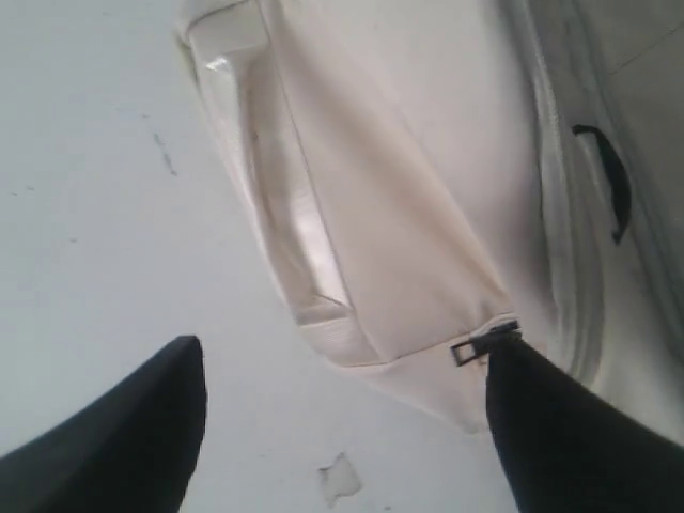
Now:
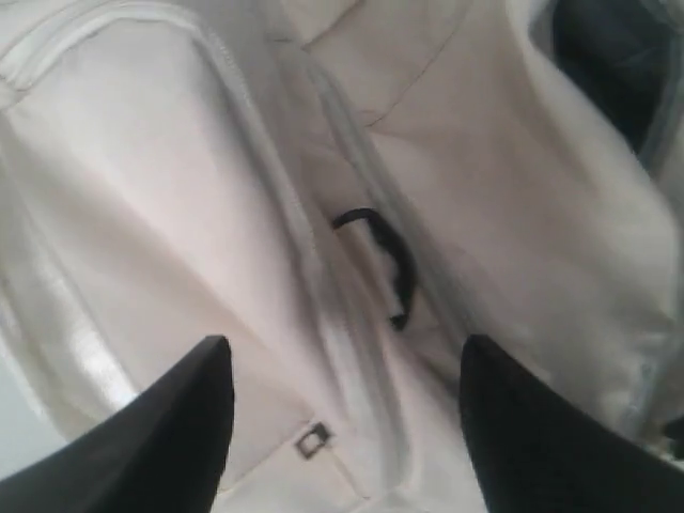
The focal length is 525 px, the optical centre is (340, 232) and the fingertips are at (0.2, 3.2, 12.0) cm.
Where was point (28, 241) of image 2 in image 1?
[277, 108]
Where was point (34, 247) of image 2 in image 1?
[280, 113]
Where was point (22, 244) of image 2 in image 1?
[272, 112]
